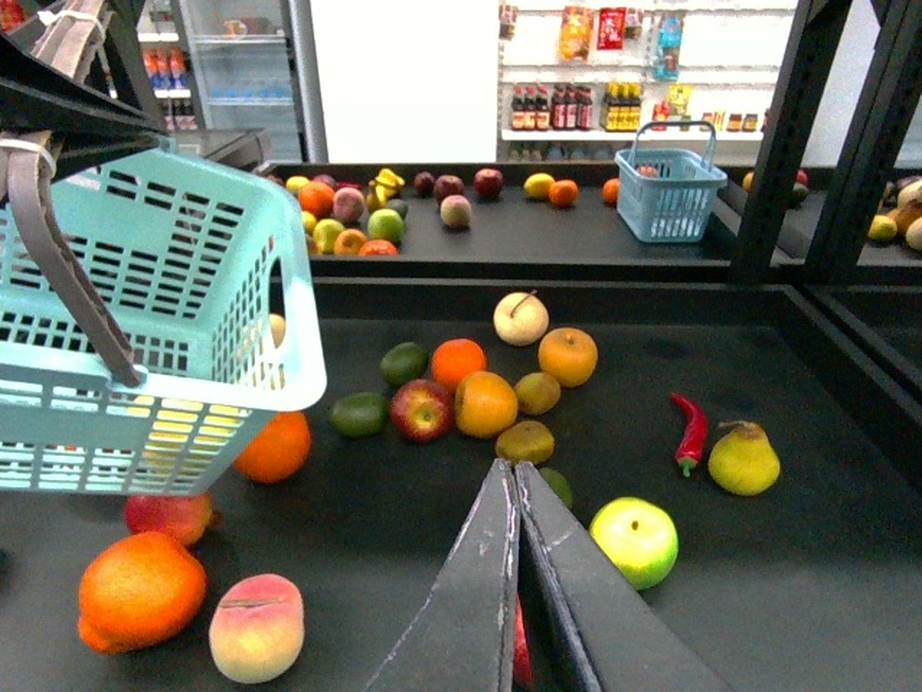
Determine the physical width of the red apple at (421, 404). Use inches. Just the number.
3.1
Need to know the nearer one: the red chili at (689, 453) or the green apple at (631, 529).
green apple
depth check: the red apple at (421, 404) vs the lemon at (539, 183), which is farther
lemon
